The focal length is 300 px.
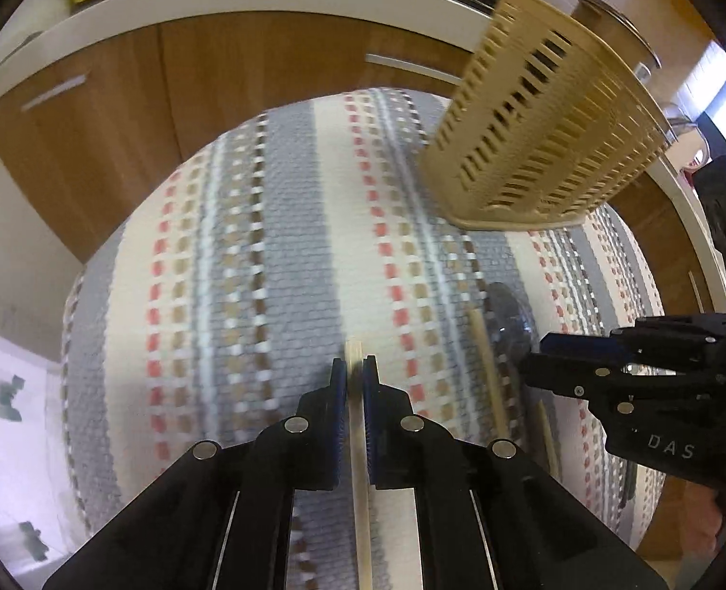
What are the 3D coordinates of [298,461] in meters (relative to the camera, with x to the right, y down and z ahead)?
(-0.017, 0.046, 0.071)

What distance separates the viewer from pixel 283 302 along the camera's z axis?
139 millimetres

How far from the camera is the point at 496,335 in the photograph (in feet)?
0.526

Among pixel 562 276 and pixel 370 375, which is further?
pixel 562 276

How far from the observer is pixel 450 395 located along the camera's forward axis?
0.141 meters

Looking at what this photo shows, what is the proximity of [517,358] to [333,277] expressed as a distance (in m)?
0.118

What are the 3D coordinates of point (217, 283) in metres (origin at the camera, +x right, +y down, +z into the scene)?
(-0.072, -0.006, 0.134)

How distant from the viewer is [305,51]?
0.228 metres

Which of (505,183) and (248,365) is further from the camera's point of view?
(505,183)

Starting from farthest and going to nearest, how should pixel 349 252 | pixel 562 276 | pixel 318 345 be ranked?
pixel 562 276 → pixel 349 252 → pixel 318 345

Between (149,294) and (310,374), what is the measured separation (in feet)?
0.304

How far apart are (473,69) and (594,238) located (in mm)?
220

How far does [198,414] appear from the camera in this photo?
11.0cm

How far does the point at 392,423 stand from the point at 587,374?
0.301 feet

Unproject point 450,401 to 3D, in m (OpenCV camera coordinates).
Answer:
(0.045, 0.054, 0.140)

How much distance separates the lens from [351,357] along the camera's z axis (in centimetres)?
13.5

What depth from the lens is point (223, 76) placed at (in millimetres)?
237

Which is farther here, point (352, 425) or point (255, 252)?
point (255, 252)

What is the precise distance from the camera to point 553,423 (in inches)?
5.83

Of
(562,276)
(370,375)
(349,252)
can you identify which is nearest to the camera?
(370,375)

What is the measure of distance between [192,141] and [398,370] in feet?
1.281

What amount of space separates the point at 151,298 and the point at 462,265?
0.577 feet

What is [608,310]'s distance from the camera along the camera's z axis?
0.200 metres
